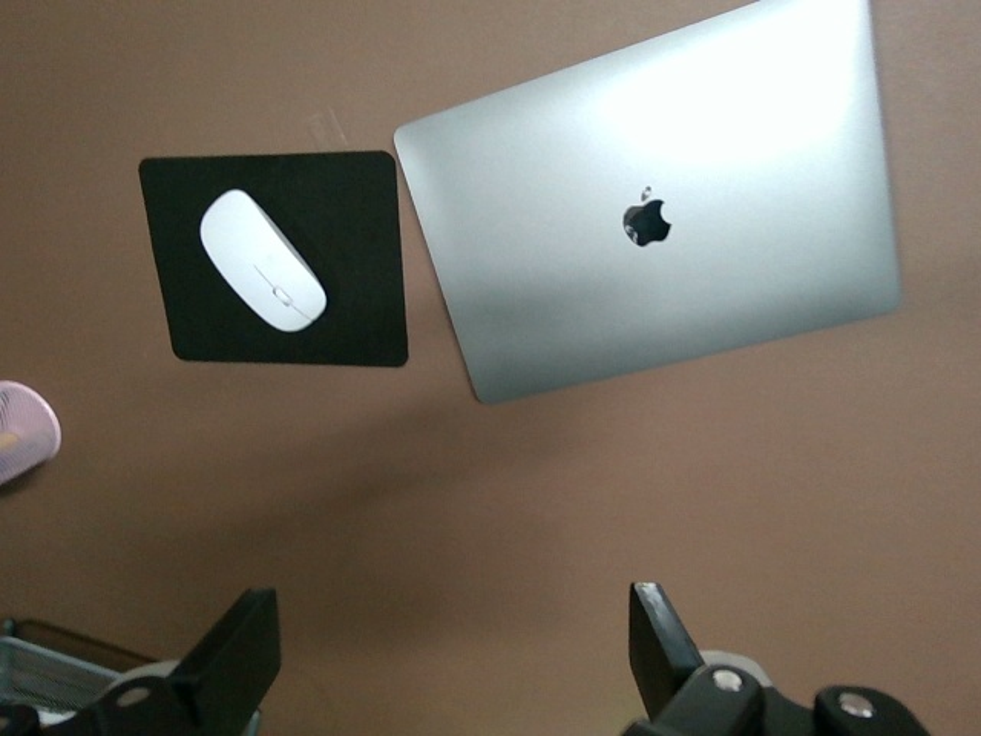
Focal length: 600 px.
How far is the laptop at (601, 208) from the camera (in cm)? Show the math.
Actual span ≈ 30.3 cm
Edges: (429, 248), (883, 143)
Apparent span = √((883 − 429)² + (248 − 143)²) = 466 px
Depth = focal length × actual span ÷ apparent span = 600 × 30.3 ÷ 466 = 39.0 cm
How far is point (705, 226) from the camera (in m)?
0.400
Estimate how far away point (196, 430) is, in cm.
52.1
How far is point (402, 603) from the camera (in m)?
0.545
